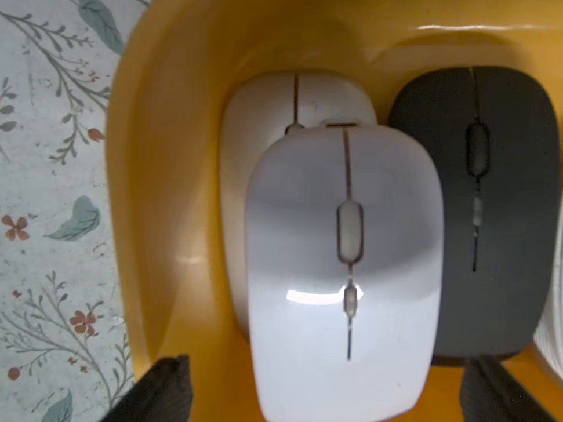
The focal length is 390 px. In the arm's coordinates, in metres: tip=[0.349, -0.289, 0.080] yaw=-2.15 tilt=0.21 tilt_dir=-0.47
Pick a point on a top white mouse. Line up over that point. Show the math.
Top white mouse: at (343, 278)
Going straight down, the gripper lands at: (321, 335)
Gap right in the image: about 0.007 m
Gap up in the image: about 0.017 m
Image right, in the arm's axes = (cos(yaw), sin(yaw)) = (cos(-2.15), sin(-2.15)) = (-0.547, -0.837)
Image up, in the arm's axes = (-sin(yaw), cos(yaw)) = (0.837, -0.547)
Move = gap right * image right + gap up * image up = 0.007 * (-0.547, -0.837) + 0.017 * (0.837, -0.547) = (0.010, -0.015) m
Goal = tip + move = (0.349, -0.289) + (0.010, -0.015) = (0.359, -0.304) m
Distance to move = sqrt(0.010^2 + (-0.015)^2) = 0.018 m
Lined up to begin with (within 0.02 m)? 0.018 < 0.02, so yes
